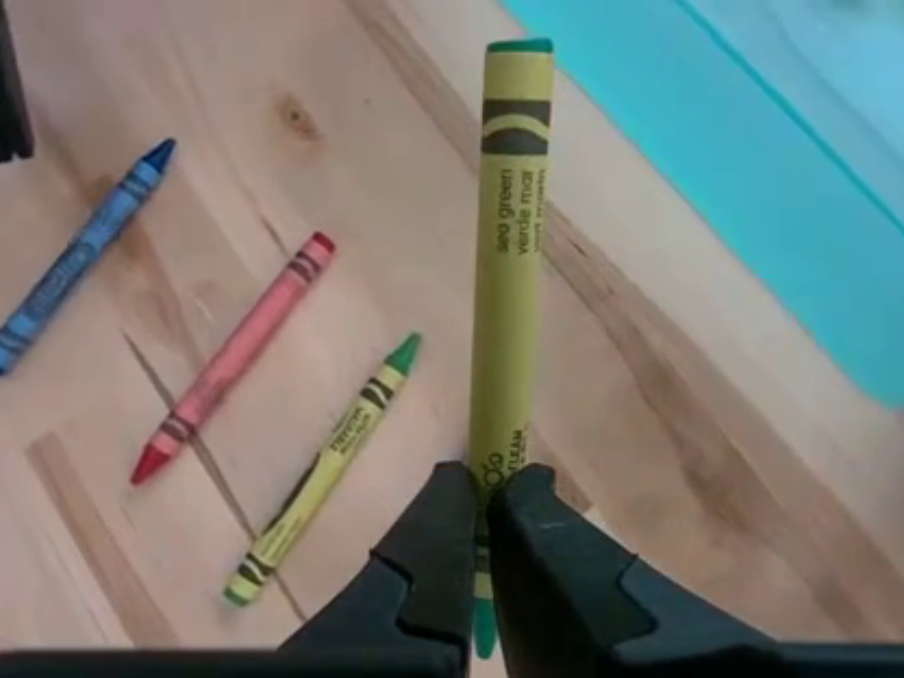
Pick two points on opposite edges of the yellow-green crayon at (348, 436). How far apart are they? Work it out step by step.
Real span ~ 9.3 cm
Edges: (232, 602), (418, 337)
Apparent span = sqrt((418 - 232)**2 + (602 - 337)**2) = 324 px
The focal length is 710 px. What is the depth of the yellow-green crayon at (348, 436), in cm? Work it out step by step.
Distance from the camera = focal length * real span / apparent span = 710 * 9.3 / 324 = 20.4 cm
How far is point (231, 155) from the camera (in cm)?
22.9
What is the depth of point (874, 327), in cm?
18.0
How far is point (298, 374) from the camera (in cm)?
21.4
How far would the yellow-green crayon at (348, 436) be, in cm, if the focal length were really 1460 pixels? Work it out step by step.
Distance from the camera = focal length * real span / apparent span = 1460 * 9.3 / 324 = 41.9 cm
